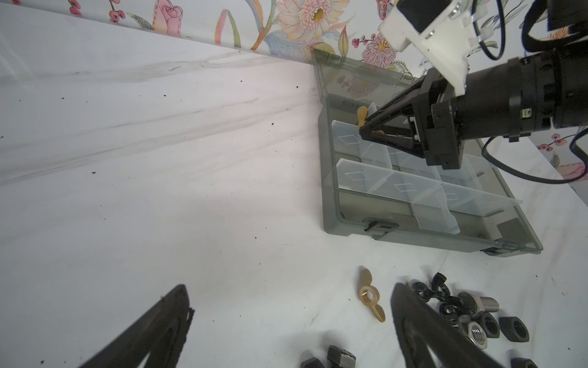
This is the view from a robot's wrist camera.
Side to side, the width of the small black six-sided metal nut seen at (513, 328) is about 32 millimetres.
